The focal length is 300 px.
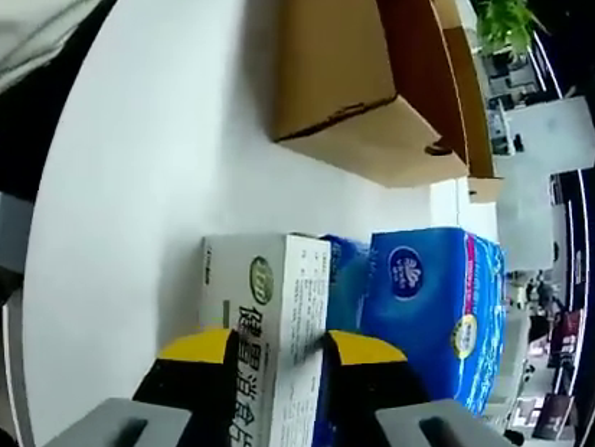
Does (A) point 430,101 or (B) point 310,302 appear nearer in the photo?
(B) point 310,302

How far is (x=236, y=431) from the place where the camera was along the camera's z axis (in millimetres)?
104

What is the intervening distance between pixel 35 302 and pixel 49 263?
2.0 centimetres

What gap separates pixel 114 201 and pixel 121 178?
12 mm

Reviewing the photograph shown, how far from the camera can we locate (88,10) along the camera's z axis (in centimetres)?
13.2

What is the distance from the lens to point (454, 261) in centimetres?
11.5

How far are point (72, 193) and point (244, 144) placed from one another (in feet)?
0.344

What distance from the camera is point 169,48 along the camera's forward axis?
5.61 inches

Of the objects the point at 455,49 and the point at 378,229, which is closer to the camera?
the point at 378,229

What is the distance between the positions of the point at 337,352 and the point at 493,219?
1.041 metres

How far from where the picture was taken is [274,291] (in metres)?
0.111

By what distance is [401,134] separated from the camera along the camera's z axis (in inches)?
6.77

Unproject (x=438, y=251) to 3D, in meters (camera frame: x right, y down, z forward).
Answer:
(0.061, 0.013, 0.120)

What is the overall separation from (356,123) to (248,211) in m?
0.081

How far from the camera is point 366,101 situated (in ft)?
0.472

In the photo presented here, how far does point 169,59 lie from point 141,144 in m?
0.056

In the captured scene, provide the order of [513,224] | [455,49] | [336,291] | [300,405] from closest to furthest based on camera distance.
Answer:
[300,405] < [336,291] < [455,49] < [513,224]

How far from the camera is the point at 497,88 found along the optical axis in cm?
401.6

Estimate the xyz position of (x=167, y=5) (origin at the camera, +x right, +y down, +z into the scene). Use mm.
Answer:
(-79, -135, 140)

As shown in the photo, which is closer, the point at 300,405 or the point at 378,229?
the point at 300,405

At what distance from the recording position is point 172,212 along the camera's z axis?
14.5 centimetres

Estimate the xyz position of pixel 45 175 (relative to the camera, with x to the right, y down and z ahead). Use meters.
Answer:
(-0.110, -0.019, 0.098)

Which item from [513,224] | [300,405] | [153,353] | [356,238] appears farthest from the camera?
[513,224]
